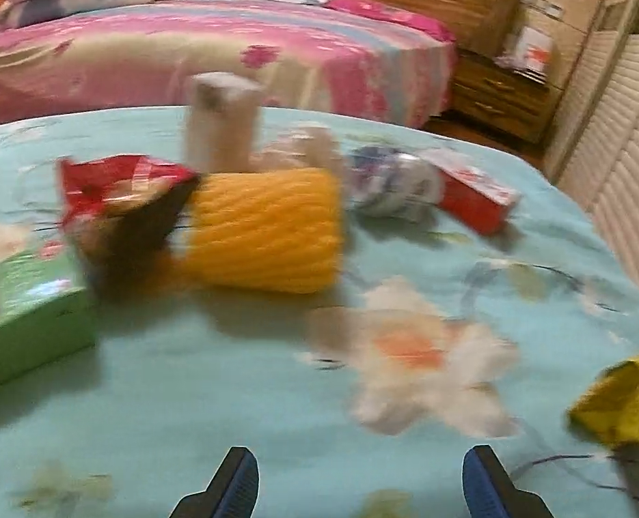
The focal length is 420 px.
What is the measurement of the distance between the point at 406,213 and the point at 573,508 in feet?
0.737

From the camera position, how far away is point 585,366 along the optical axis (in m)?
0.222

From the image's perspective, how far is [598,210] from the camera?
1.002 meters

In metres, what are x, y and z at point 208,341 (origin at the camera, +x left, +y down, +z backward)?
(0.052, 0.037, -0.190)

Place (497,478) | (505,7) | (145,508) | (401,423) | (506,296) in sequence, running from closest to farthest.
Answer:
1. (497,478)
2. (145,508)
3. (401,423)
4. (506,296)
5. (505,7)

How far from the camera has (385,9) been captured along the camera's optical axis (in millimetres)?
1745

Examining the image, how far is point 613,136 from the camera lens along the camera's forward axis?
1.047 metres

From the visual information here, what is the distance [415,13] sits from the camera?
1.929 meters

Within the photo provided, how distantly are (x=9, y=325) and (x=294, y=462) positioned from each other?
0.441ft

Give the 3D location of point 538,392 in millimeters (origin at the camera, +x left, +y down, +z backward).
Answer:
(-118, 69, -200)

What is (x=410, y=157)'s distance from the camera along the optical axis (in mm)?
289

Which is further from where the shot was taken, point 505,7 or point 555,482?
point 505,7

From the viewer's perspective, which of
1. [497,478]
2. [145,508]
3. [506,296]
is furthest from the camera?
[506,296]

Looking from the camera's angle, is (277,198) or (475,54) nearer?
(277,198)

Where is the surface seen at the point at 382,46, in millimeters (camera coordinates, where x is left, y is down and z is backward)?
(-141, -541, -969)

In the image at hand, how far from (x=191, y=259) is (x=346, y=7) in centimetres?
197.9

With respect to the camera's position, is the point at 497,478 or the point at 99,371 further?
the point at 99,371

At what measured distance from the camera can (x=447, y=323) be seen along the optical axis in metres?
0.230

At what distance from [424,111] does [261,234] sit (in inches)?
54.79

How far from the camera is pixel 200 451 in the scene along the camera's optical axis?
0.147 metres

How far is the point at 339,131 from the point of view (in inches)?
16.90

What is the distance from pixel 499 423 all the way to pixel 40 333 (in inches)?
8.57

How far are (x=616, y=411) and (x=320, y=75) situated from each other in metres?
0.678
